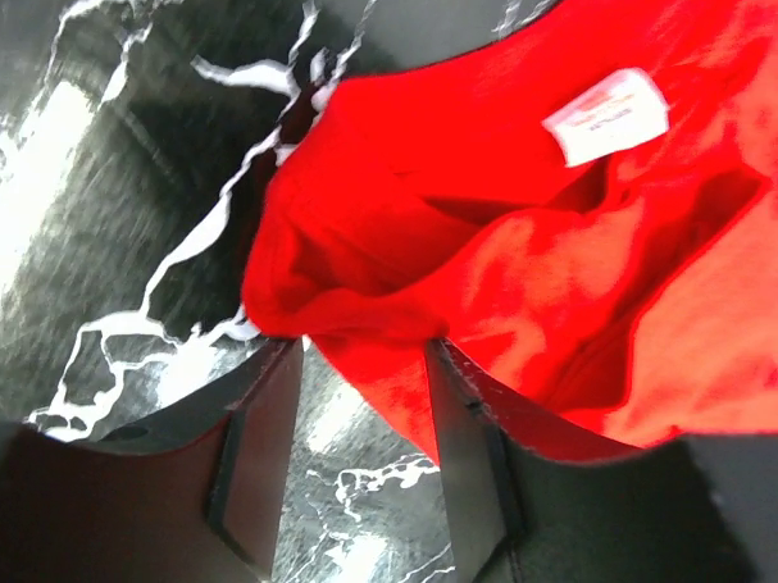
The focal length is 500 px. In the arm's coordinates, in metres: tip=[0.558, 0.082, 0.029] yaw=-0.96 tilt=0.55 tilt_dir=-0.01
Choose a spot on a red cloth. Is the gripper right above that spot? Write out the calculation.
Red cloth: at (608, 285)
Going straight down, the gripper lands at: (363, 344)
Gap right in the image ≈ 0.077 m
Gap up in the image ≈ 0.014 m
Image right, in the arm's axes = (cos(yaw), sin(yaw)) = (cos(-0.96), sin(-0.96)) = (0.574, -0.819)
Image up, in the arm's axes = (-sin(yaw), cos(yaw)) = (0.819, 0.574)
Move = gap right × image right + gap up × image up = 0.077 × (0.574, -0.819) + 0.014 × (0.819, 0.574) = (0.056, -0.055) m
New position = tip + move = (0.558, 0.082) + (0.056, -0.055) = (0.614, 0.027) m
Length of the move = √(0.056² + (-0.055)²) = 0.078 m
Lined up (within 0.02 m)? 0.078 ≥ 0.02, so no
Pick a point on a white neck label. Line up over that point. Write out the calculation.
White neck label: at (619, 114)
Going straight down, the gripper lands at: (363, 344)
Gap right in the image ≈ 0.068 m
Gap up in the image ≈ 0.066 m
Image right, in the arm's axes = (cos(yaw), sin(yaw)) = (cos(-0.96), sin(-0.96)) = (0.574, -0.819)
Image up, in the arm's axes = (-sin(yaw), cos(yaw)) = (0.819, 0.574)
Move = gap right × image right + gap up × image up = 0.068 × (0.574, -0.819) + 0.066 × (0.819, 0.574) = (0.093, -0.018) m
New position = tip + move = (0.558, 0.082) + (0.093, -0.018) = (0.651, 0.064) m
Length of the move = √(0.093² + (-0.018)²) = 0.095 m
Already lined up (within 0.02 m)? 0.095 ≥ 0.02, so no
